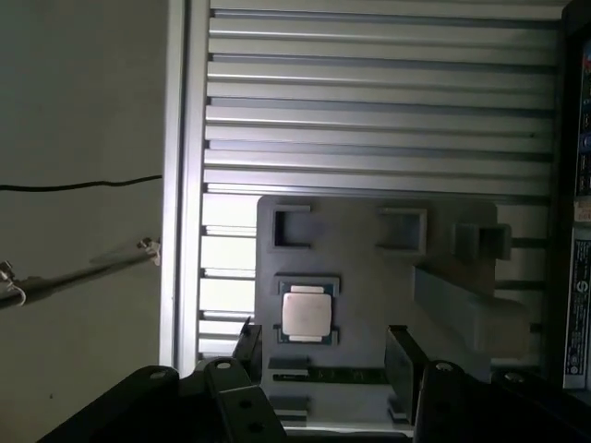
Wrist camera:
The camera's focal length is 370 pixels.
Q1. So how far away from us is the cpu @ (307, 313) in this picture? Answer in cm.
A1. The cpu @ (307, 313) sits about 31.8 cm away.

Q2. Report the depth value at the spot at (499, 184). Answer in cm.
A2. Roughly 33.2 cm from the viewpoint.

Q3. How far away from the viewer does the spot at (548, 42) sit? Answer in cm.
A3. Maybe 32.6 cm.

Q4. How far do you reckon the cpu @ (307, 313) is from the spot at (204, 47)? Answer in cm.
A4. My estimate is 25.7 cm.

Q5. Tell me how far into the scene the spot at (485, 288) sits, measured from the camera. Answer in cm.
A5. The camera is 33.1 cm from the spot at (485, 288).

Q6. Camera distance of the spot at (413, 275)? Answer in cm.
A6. Close to 33.0 cm.

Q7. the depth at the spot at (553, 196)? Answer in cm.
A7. The camera is 32.6 cm from the spot at (553, 196).

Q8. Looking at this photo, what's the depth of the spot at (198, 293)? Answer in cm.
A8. Its depth is about 34.1 cm.

